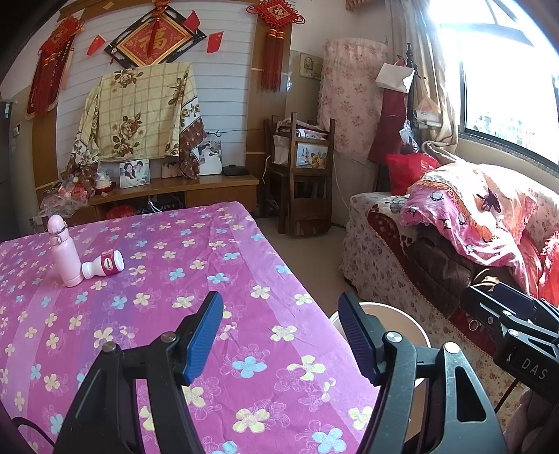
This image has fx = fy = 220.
Operator: distance camera the point at [223, 398]
Use a full sentence.
Robot: From where the picture was taken, the point at [223, 398] is about 20.7 cm away.
Operator: What's the camera depth reading for the point at [450, 257]? Use a full sentence.
Robot: Along the camera's viewing axis, the point at [450, 257] is 54.9 cm out.
Operator: Along the viewing direction, how far away is the point at [169, 178]? Use a full sentence.
Robot: By my estimate, the point at [169, 178] is 150.6 cm from the camera.
Operator: Now find how far the point at [169, 178] is from the point at [450, 257]. Use a full sentence.
Robot: The estimated distance from the point at [169, 178] to the point at [450, 257] is 182.5 cm.
